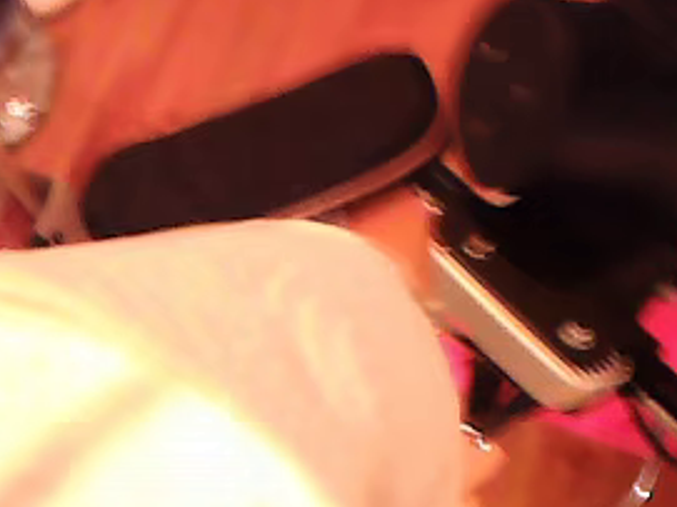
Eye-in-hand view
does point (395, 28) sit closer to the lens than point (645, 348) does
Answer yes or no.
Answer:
no
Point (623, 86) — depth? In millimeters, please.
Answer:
363
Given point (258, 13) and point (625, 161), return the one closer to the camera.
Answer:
point (625, 161)
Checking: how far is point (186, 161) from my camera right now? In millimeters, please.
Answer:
725
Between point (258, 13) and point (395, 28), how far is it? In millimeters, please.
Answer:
117
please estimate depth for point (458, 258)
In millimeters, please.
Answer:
395
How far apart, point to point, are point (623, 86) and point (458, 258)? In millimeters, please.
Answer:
76
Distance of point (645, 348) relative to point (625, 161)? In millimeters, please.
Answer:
114
